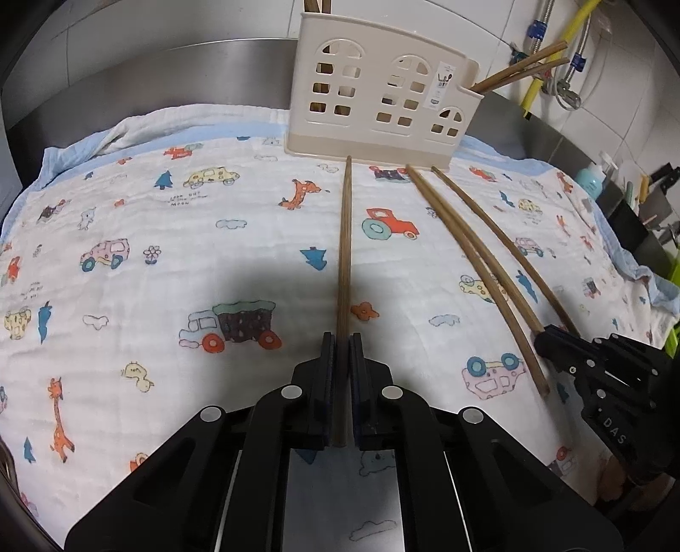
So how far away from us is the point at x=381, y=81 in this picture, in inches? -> Somewhere near 7.1in.
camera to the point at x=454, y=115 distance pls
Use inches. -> It's about 8.5in away.
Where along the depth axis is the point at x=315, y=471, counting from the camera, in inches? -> Roughly 3.5in.
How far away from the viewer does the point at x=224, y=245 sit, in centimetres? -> Close to 15.3cm.
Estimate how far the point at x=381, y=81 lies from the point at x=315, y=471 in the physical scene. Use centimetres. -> Looks like 27.2cm.
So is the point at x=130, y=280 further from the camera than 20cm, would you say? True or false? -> false
